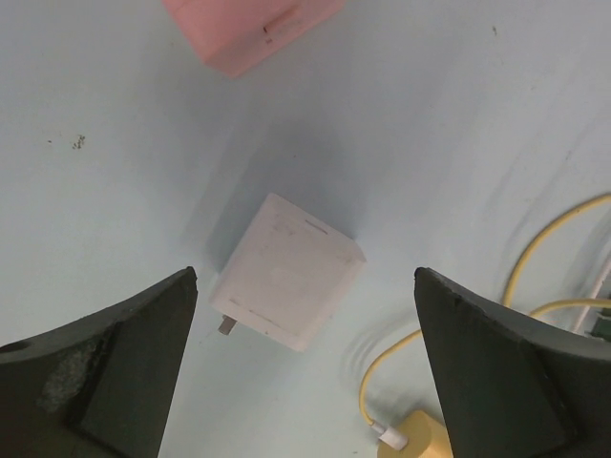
(1) Where does the pink block at column 253, row 29 sit, left or right, with respect to the gripper?
Solution: left
(2) how much further does the gripper need to advance to be level with the pink block at column 253, row 29
[cm] Just the number.
Solution: 3.9
(3) How far forward, along the gripper's axis, is the white cube plug at column 287, row 272 from the tips of the jaws? [cm] Just the number.
Solution: 1.1
